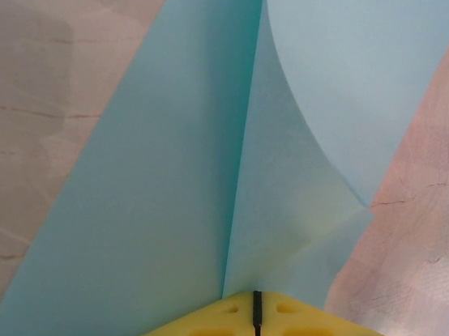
Please tell me the depth of the paper at (x=135, y=248) as seen from the camera.
Answer: 6.6 centimeters
What two moves in the plane at right angles to the fingers would put the TCP in line with the paper at (x=135, y=248)?
Answer: left 2.6 centimeters, then up 3.2 centimeters
